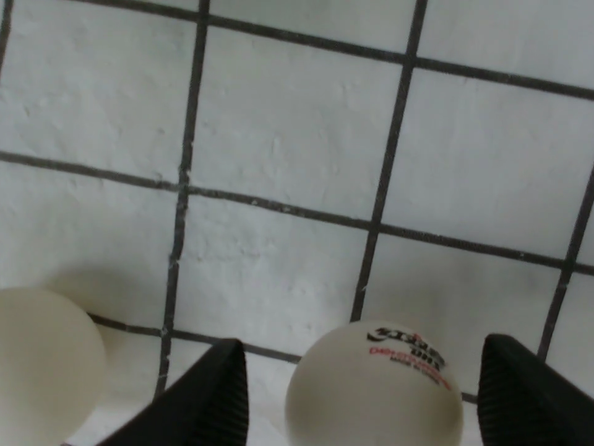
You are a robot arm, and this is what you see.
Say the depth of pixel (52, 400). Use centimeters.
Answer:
Around 12.9 centimeters.
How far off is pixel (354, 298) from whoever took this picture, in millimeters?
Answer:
Estimated at 142 millimeters.
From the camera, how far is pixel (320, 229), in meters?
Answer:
It's roughly 0.139 meters from the lens.
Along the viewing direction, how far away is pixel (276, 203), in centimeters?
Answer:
Somewhere near 14.0 centimeters.
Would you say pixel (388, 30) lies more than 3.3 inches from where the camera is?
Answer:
Yes
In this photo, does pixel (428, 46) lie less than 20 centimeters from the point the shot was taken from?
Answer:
Yes
